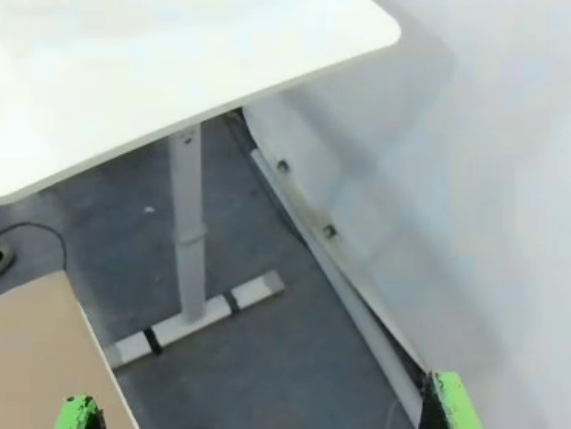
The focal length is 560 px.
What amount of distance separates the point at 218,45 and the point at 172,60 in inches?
2.57

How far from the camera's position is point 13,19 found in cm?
64.6

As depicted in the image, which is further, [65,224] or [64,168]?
[65,224]

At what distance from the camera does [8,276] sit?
1433 millimetres

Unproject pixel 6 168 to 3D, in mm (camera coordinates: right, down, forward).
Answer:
(-273, -50, 506)

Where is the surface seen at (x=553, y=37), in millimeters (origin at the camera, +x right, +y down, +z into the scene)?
(349, -231, 648)

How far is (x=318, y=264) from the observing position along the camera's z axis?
161.8cm

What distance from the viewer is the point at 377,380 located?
145.6cm

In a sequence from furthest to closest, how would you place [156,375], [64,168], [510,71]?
[156,375]
[510,71]
[64,168]

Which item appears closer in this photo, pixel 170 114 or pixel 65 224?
pixel 170 114

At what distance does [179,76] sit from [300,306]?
1024 millimetres

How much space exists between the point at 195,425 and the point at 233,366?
18.8cm

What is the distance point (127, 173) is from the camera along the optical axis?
1717mm

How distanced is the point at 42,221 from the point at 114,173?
28.0 cm

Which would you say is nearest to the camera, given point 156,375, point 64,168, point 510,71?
point 64,168

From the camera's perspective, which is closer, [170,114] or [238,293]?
[170,114]

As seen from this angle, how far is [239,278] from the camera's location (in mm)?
1557

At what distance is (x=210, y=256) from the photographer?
1.582 m

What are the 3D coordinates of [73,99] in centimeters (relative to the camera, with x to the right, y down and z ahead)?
(-22.8, -13.0, 57.5)

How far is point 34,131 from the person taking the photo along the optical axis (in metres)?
0.538

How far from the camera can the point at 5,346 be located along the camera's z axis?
401 millimetres

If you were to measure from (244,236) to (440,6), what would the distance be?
3.241 feet

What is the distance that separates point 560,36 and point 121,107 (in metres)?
0.542
